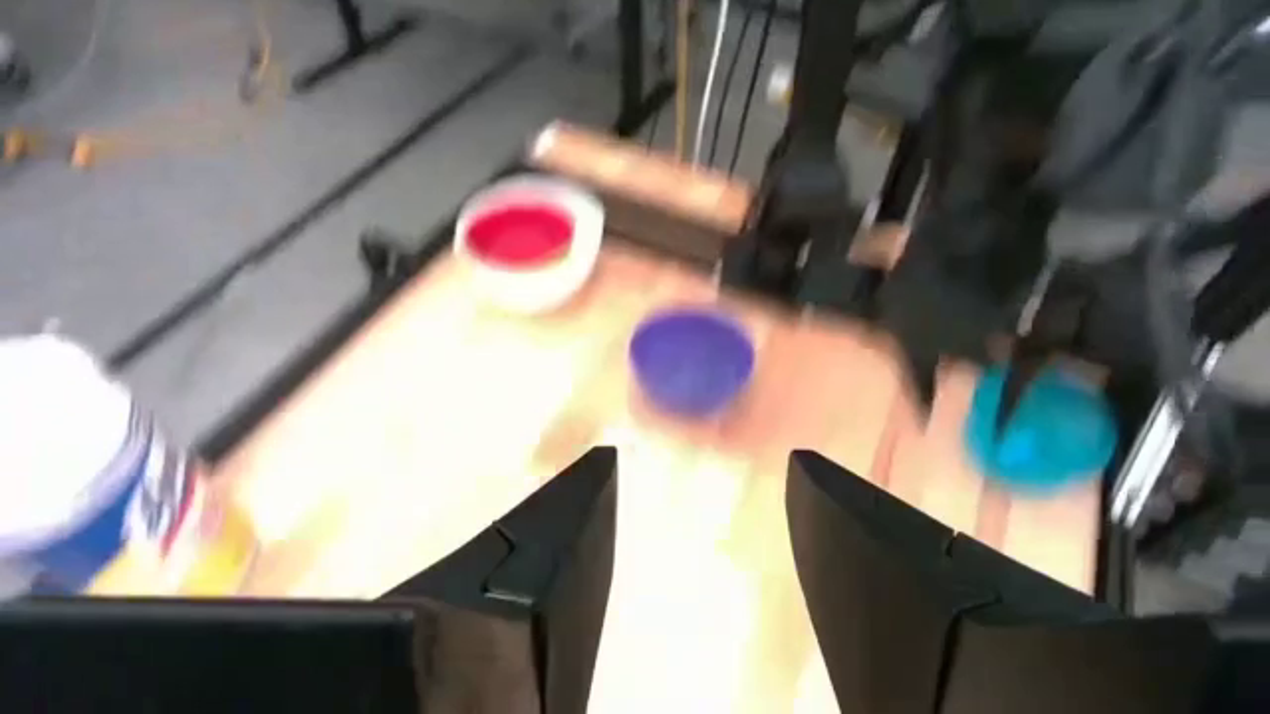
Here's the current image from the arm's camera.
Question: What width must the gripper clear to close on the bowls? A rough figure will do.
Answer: Around 4 in.

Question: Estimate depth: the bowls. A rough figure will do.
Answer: Around 24 in.

